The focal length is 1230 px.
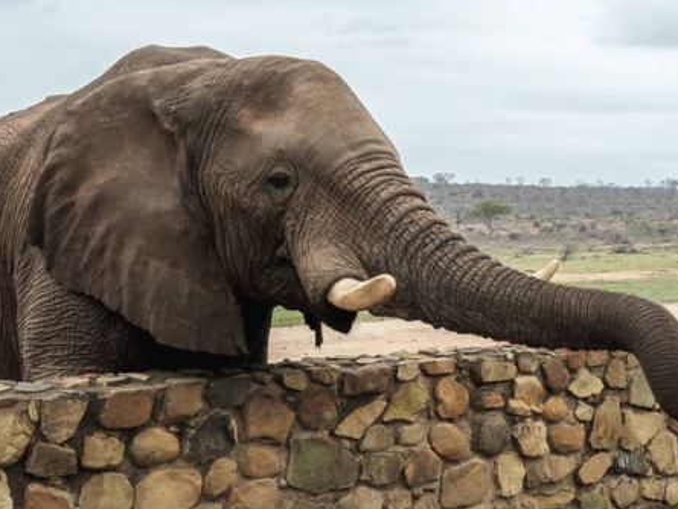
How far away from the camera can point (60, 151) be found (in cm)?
605

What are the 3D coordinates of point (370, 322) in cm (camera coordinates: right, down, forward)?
(62, 131, 2387)

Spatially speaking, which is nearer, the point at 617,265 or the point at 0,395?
the point at 0,395

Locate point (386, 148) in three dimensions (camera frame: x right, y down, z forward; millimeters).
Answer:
(218, -489, 5647)

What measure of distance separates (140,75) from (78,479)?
2059mm

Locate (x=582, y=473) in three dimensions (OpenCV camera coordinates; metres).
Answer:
(1.51, 1.35, 7.65)

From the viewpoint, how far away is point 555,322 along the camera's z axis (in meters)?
5.07

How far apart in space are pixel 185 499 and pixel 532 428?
2405mm

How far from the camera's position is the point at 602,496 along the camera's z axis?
7.78 metres

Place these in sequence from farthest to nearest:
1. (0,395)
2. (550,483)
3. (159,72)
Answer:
(550,483), (159,72), (0,395)

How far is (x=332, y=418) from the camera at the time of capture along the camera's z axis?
6.28m

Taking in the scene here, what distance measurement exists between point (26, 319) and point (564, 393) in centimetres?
326

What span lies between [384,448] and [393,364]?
0.44 metres

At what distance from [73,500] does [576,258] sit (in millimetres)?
42265

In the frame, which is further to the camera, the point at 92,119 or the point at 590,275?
the point at 590,275

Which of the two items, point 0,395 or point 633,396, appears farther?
point 633,396

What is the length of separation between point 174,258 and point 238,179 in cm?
49

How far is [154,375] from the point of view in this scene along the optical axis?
19.0ft

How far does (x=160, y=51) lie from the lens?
23.2ft

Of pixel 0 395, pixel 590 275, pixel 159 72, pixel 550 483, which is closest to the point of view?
pixel 0 395

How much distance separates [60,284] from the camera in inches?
237

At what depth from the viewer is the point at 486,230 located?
6406cm

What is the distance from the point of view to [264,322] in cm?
660
